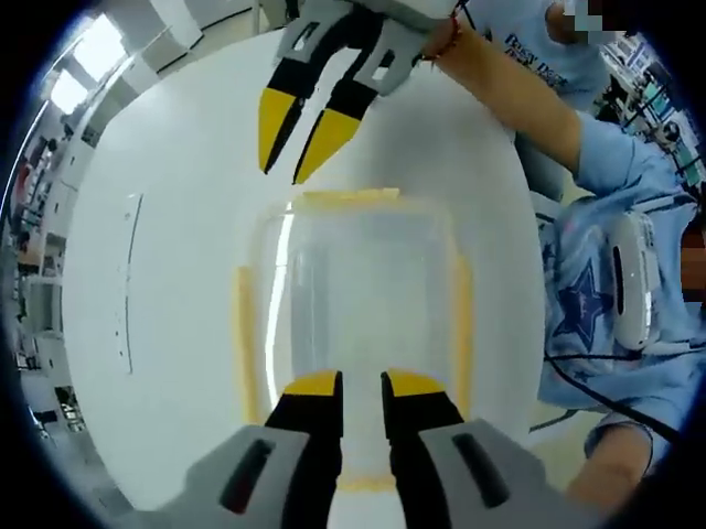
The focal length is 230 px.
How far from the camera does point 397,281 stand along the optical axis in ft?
0.688

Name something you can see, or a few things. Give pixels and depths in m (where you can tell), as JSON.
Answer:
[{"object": "clear plastic storage box", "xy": [364, 287]}, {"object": "round white table", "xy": [167, 220], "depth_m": 0.237}, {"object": "blue shirt", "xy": [579, 248]}]

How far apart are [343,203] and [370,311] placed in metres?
0.107

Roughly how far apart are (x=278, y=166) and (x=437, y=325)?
0.236 metres

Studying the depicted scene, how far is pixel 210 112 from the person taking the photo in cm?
26.9

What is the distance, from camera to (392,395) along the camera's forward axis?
0.085 metres

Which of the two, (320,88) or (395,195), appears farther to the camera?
(320,88)

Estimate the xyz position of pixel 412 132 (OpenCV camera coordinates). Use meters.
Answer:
(0.062, -0.153, 0.237)

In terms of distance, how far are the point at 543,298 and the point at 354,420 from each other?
23.9 cm

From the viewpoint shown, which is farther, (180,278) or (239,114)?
(239,114)

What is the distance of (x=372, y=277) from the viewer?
0.694ft

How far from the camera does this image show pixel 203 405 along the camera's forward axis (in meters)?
0.194

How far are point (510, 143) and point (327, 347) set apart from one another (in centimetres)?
33.1

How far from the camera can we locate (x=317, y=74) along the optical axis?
101 mm

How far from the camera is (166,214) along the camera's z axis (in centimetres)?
23.9

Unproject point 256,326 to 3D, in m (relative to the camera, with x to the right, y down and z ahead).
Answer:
(-0.100, 0.062, 0.207)

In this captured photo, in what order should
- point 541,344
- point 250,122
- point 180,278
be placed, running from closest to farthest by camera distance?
point 541,344 < point 180,278 < point 250,122

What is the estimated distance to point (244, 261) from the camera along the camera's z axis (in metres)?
0.220
